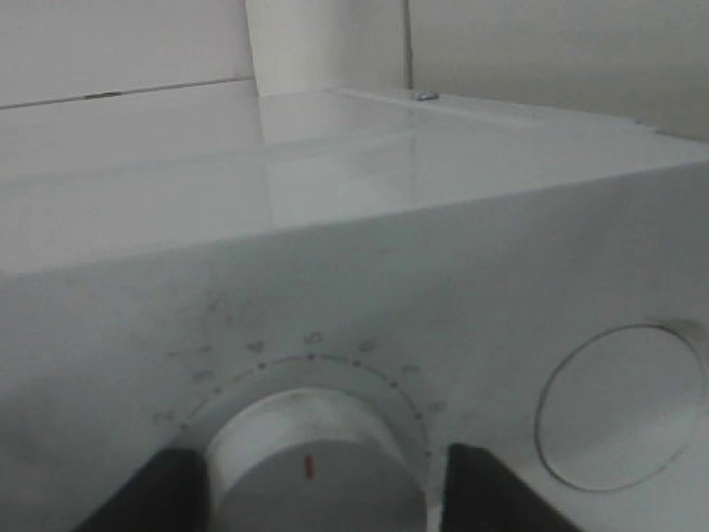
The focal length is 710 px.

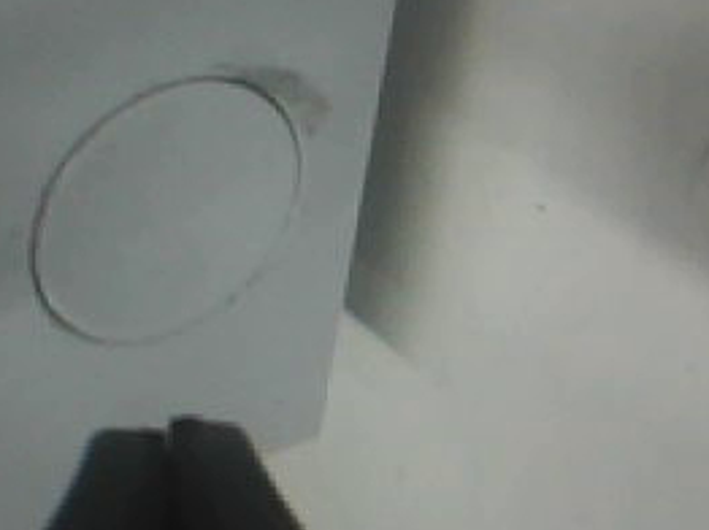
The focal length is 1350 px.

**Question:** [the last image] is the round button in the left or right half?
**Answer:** left

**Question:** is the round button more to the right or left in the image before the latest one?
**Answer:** right

